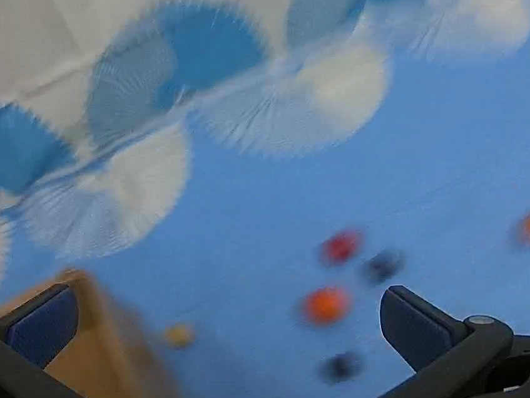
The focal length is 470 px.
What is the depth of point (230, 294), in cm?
49.2
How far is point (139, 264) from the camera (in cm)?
54.3
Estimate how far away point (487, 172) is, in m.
0.48
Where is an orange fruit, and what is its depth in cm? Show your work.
Position in the image: (325, 305)
Opposite edges: (302, 306), (349, 306)
Size in pixels = 349 − 302 = 47 px
Physical size ≈ 4.8 cm
Depth = focal length × physical size / size in pixels = 470 × 4.8 / 47 = 48.0 cm
